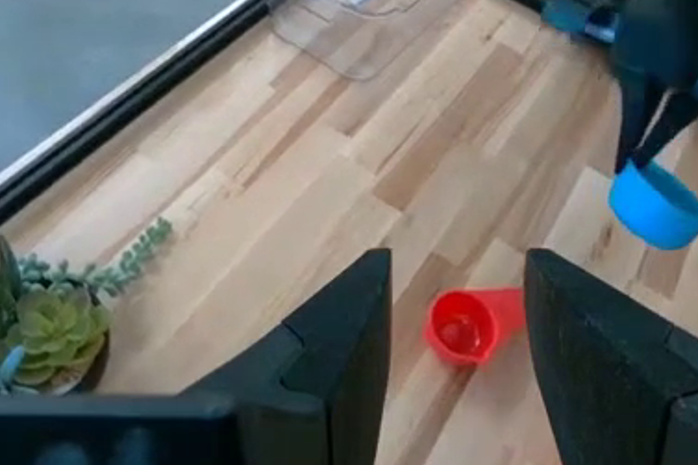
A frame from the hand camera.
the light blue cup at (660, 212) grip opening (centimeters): 5.8
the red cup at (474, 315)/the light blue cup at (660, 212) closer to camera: light blue cup
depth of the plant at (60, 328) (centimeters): 40.1
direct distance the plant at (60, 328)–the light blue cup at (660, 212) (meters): 0.398
